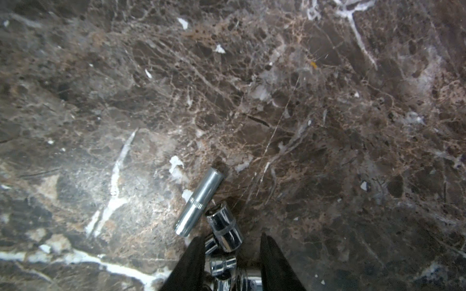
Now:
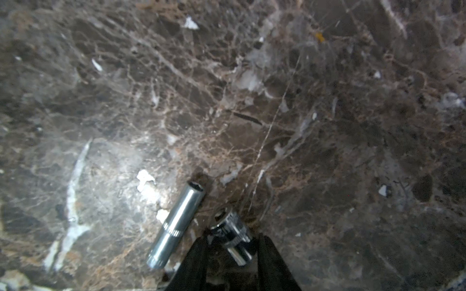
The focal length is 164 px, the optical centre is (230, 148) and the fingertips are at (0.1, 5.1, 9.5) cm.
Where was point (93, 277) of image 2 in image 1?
[124, 245]
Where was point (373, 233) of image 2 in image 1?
[357, 222]
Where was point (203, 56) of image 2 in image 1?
[228, 72]
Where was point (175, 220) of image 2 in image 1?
[200, 195]
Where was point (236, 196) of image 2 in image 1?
[246, 183]
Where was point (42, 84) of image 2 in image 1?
[106, 84]
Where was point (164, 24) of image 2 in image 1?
[200, 48]
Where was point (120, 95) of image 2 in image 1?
[163, 97]
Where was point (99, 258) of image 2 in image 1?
[132, 228]
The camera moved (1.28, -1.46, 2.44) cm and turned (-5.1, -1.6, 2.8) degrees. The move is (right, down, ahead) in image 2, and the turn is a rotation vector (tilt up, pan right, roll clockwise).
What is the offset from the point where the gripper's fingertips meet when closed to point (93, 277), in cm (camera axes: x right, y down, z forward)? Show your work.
Same point in image 1: (124, 245)
Lens distortion: small
Without the rotation = (124, 245) rotated by (5.1, 1.6, -2.8) degrees = (139, 229)
Disparity in y = 229 − 277 = -48 px
Pixels from centre = 229 − 148 = 81 px
Depth = (focal length × move down − pixels from centre × move ahead) / disparity = (164 × (-1.46) − 81 × 2.44) / (-48) = (-239.44 − 197.64) / (-48) = -437.08 / (-48) = 9.1 cm
Right of the camera ≈ -7.6 cm
Down from the camera ≈ 6.7 cm
From the fingertips = (right, down, depth) − fingertips = (-7.6, 6.7, 9.1) − (0.1, 5.1, 9.5) = (-7.7, 1.6, -0.4) cm
Would closing now pinch that exact spot? no
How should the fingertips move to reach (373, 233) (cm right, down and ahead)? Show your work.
Same point in image 1: (357, 222)
Lens distortion: small
Without the rotation = (357, 222) rotated by (5.1, 1.6, -2.8) degrees = (363, 200)
Disparity in y = 200 − 233 = -33 px
Pixels from centre = 200 − 148 = 52 px
Depth = (focal length × move down − pixels from centre × move ahead) / disparity = (164 × (-1.46) − 52 × 2.44) / (-33) = (-239.44 − 126.88) / (-33) = -366.32 / (-33) = 11.1 cm
Right of the camera ≈ 9.7 cm
Down from the camera ≈ 5.4 cm
From the fingertips = (right, down, depth) − fingertips = (9.7, 5.4, 11.1) − (0.1, 5.1, 9.5) = (9.6, 0.3, 1.6) cm
Would closing now pinch that exact spot? no
